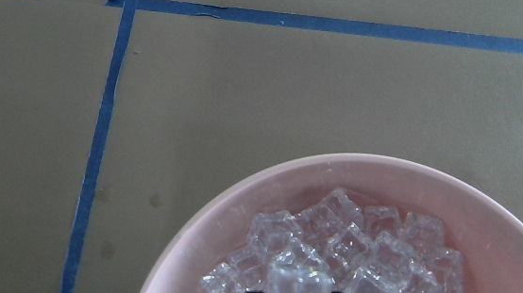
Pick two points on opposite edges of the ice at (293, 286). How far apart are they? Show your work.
True span: about 2.5 cm
Opposite edges: (266, 286), (331, 286)
Apparent span = 331 - 266 = 65 px
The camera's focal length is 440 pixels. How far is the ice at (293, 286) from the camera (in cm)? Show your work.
Distance = focal length * true span / apparent span = 440 * 2.5 / 65 = 16.9 cm
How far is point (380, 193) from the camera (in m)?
0.235
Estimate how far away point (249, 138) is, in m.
0.300
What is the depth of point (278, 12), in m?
0.317
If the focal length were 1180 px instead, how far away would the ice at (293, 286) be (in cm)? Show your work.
Distance = focal length * true span / apparent span = 1180 * 2.5 / 65 = 45.4 cm
